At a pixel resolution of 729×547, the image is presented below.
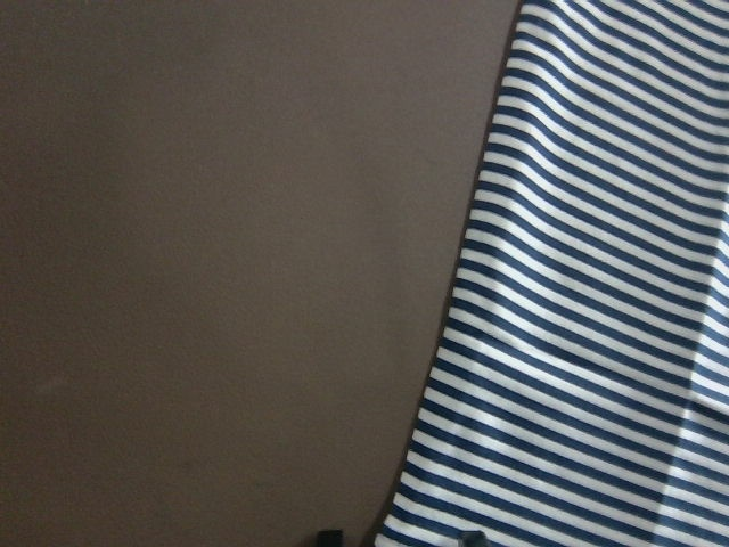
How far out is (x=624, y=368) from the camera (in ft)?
0.647

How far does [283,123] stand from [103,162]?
2.37 inches

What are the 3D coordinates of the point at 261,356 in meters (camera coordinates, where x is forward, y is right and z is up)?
(0.176, -0.034, -0.027)

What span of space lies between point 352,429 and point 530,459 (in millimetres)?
65

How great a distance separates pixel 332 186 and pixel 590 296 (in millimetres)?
104

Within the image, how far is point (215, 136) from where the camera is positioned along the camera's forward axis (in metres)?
0.178

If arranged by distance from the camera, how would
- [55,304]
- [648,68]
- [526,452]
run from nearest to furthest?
[55,304]
[526,452]
[648,68]

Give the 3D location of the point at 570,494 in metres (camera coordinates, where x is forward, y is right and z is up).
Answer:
(0.189, 0.073, -0.078)

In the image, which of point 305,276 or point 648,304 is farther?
point 648,304

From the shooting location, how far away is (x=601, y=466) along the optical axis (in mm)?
192

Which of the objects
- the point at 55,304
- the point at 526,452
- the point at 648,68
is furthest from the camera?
the point at 648,68

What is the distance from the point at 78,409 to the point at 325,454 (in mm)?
80

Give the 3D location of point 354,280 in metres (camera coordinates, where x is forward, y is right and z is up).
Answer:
(0.184, -0.003, -0.002)

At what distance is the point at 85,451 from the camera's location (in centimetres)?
16.6

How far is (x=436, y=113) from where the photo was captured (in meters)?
0.192

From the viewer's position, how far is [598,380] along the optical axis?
19.4 cm

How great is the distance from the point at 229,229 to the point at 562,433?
0.451ft

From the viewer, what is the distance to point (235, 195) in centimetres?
17.8

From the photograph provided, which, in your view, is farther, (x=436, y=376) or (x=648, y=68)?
(x=648, y=68)

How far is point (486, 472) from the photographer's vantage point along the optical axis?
18.4 cm

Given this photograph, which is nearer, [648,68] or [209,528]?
[209,528]

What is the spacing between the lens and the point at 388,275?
0.609 feet

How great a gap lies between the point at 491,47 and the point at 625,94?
0.190ft
